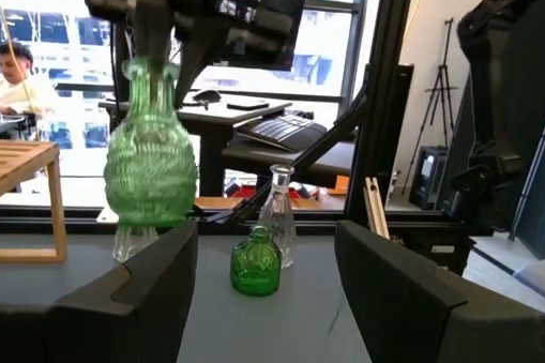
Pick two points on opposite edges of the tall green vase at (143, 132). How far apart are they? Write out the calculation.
Physical size ≈ 13.7 cm
Edges: (133, 59), (158, 226)
Apparent size = sqrt((158 - 133)^2 + (226 - 59)^2) = 169 px
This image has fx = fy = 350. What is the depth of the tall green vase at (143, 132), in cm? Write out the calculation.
Depth = focal length * physical size / apparent size = 350 * 13.7 / 169 = 28.4 cm
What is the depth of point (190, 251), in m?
0.091
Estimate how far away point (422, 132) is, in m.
3.430
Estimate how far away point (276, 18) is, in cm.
29.5
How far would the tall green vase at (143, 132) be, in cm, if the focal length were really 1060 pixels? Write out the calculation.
Depth = focal length * physical size / apparent size = 1060 * 13.7 / 169 = 85.9 cm
